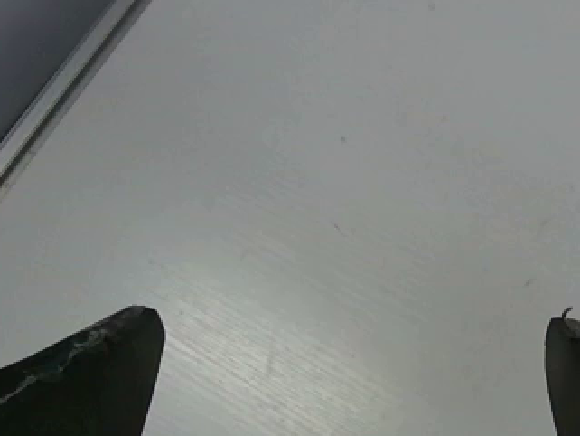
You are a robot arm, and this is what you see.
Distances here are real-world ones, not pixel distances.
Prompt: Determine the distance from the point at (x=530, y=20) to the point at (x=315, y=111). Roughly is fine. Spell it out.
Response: six inches

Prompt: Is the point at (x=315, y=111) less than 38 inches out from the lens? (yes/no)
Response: yes

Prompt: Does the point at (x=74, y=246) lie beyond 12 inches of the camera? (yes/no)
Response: yes

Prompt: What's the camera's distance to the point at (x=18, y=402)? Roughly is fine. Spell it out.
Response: four inches

